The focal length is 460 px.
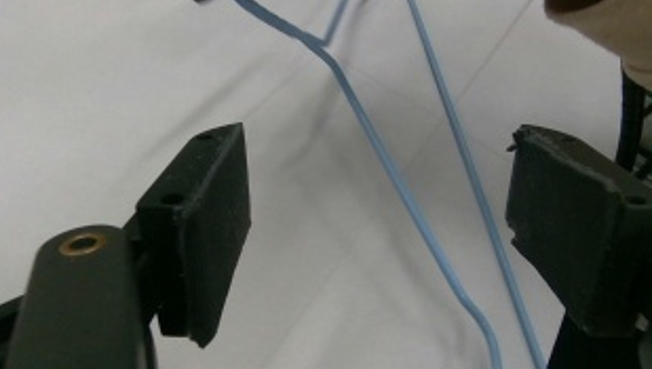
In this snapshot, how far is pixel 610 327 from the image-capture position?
0.08m

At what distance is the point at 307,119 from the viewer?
0.880 ft

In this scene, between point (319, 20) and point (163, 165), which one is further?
point (319, 20)

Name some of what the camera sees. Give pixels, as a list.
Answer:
- blue wire hanger (399, 182)

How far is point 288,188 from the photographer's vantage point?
0.24 m

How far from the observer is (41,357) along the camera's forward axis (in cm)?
5.6

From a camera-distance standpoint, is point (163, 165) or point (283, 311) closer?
point (283, 311)

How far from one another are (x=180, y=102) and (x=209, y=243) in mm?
194

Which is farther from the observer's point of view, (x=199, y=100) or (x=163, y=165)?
(x=199, y=100)

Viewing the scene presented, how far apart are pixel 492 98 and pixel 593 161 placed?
0.23 m

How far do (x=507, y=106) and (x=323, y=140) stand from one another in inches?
5.12

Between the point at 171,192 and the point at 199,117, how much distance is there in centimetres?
18.4

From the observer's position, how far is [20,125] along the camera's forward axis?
0.24 m

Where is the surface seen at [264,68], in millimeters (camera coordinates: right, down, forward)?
(-37, -71, 285)

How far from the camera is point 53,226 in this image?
0.21m

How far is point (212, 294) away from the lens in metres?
0.09

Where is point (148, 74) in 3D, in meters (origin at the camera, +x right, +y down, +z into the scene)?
(-0.101, -0.062, 0.268)

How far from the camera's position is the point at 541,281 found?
0.23m
